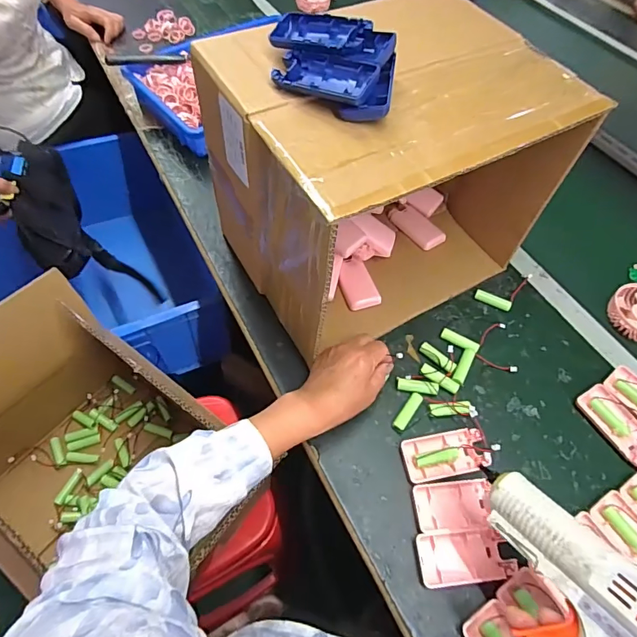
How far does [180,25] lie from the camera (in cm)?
93.6

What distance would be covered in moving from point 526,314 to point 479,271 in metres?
0.086

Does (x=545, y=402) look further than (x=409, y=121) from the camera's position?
Yes

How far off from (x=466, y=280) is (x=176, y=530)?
18.63 inches

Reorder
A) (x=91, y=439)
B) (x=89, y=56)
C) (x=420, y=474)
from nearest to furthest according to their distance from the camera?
(x=420, y=474) → (x=91, y=439) → (x=89, y=56)

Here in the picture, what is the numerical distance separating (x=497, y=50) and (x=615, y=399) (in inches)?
16.77

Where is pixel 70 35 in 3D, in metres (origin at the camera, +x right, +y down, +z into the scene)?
(-0.562, -0.643, 0.970)

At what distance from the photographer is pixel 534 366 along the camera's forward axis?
0.570m

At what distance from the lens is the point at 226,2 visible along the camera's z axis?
3.308 ft

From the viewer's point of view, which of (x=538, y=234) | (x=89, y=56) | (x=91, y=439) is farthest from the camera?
(x=538, y=234)

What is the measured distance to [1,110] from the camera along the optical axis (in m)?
0.887

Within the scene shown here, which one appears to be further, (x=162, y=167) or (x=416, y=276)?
(x=162, y=167)

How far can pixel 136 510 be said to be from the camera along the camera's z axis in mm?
366

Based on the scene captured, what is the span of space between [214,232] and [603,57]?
3.885ft

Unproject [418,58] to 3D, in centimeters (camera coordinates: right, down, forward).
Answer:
(10.2, -26.4, 42.9)

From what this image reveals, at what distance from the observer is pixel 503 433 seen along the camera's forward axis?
20.61 inches

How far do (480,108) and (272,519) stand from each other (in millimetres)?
658

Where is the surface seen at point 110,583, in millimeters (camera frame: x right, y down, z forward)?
(-123, 156, 274)

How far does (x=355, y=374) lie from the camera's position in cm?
47.8

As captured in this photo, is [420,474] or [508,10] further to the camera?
[508,10]

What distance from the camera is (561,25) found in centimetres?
117.4

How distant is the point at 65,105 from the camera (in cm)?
94.1

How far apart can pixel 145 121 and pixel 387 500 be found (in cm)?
73.8
